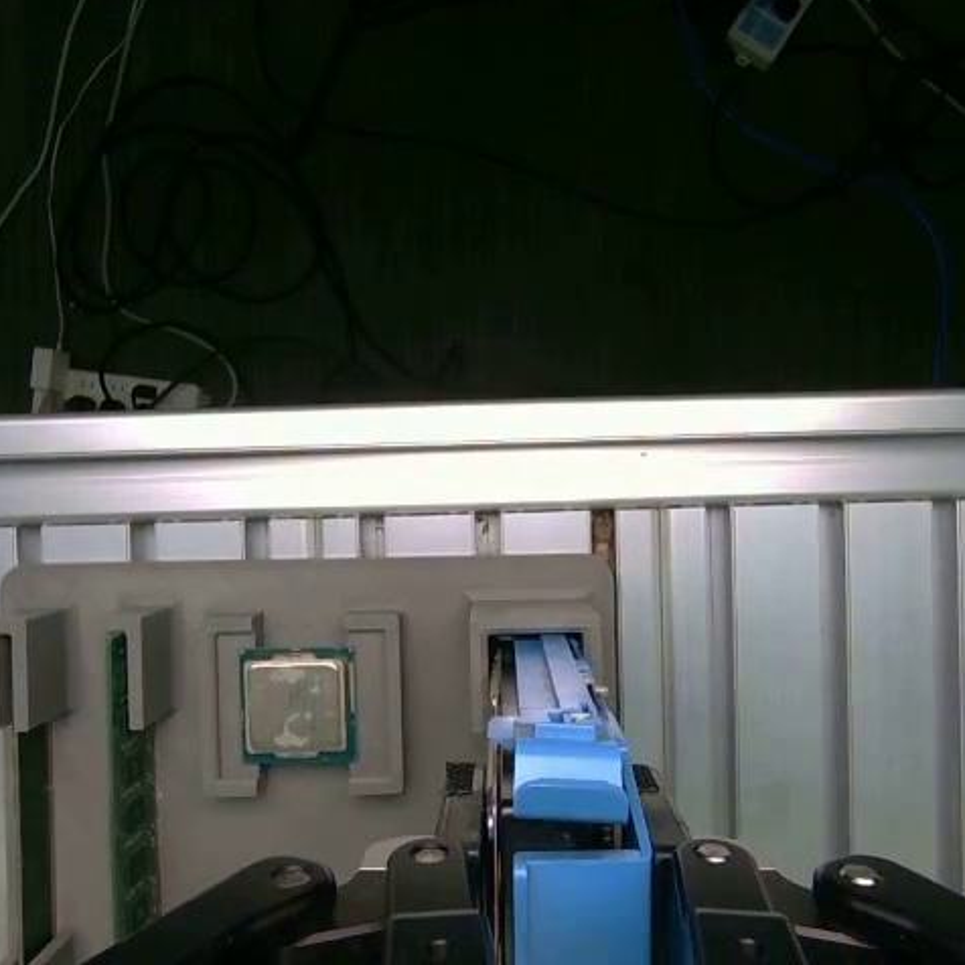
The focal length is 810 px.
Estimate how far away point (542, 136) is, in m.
1.11
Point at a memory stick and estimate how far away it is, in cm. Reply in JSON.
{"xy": [122, 793], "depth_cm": 24.7}
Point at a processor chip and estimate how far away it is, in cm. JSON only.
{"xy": [299, 706], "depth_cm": 25.6}
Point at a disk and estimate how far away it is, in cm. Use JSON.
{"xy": [546, 680], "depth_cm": 19.2}
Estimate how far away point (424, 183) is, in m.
1.11
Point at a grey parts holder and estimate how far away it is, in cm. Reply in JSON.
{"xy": [412, 588], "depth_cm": 26.9}
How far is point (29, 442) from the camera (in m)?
0.28
